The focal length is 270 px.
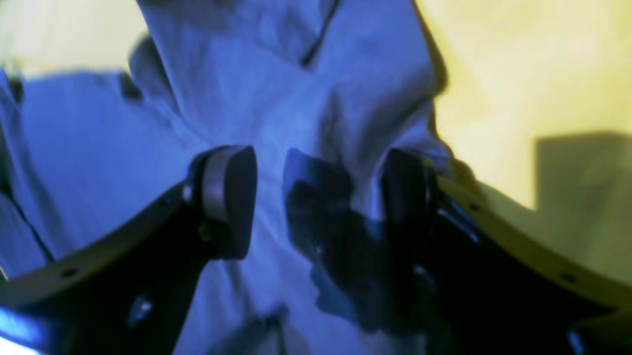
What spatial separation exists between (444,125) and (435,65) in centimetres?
2.4

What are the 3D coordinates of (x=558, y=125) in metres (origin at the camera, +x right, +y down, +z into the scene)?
(0.085, -0.018, 0.094)

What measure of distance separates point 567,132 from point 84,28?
1.174 feet

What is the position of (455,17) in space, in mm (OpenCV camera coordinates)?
(56, -65, 109)

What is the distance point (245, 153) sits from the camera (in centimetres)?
9.4

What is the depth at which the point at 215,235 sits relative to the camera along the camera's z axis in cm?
8.5

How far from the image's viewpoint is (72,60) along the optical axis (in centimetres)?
25.4

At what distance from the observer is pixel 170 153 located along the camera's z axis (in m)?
0.17

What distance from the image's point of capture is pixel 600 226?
3.51 inches

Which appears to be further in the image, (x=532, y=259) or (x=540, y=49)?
(x=540, y=49)

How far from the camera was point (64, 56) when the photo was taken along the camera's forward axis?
26.0 cm

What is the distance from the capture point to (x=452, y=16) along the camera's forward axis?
109 mm

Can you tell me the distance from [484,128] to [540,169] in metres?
0.02

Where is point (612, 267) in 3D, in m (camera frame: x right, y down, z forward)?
(0.098, 0.030, 0.088)

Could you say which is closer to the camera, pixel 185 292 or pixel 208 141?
pixel 185 292

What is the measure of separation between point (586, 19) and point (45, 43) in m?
0.43

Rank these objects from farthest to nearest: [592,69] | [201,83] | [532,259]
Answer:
[201,83]
[592,69]
[532,259]

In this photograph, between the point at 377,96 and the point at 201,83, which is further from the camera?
the point at 201,83

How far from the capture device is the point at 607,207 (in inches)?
3.47

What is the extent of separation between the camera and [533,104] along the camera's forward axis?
0.318 feet

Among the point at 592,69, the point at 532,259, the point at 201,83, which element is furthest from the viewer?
the point at 201,83

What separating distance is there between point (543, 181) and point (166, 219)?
123mm

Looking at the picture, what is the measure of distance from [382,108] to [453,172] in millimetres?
37
